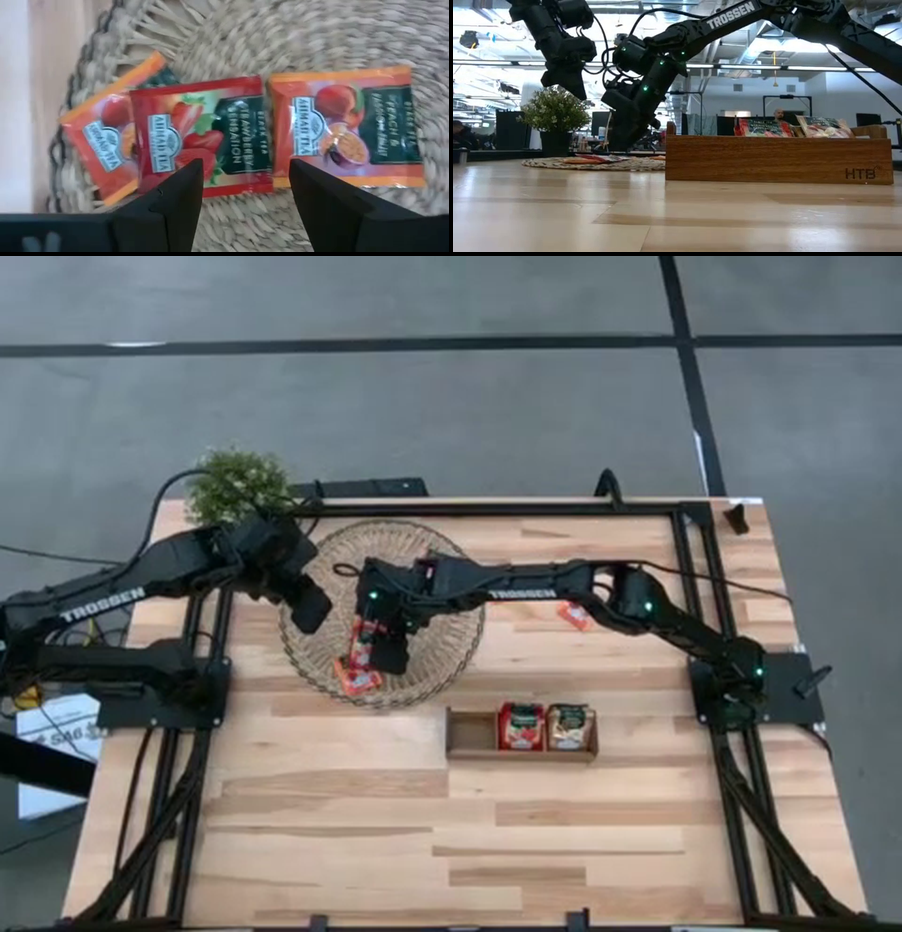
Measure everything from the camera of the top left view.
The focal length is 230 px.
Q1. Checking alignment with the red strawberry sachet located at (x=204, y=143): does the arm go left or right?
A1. Left

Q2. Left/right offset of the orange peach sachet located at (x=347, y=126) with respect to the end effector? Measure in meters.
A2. 0.054 m right

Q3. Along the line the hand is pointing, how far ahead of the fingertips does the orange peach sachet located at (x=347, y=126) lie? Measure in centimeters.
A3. Around 2.0 cm

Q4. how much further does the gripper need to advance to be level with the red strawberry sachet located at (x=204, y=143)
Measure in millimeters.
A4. Around 18 mm

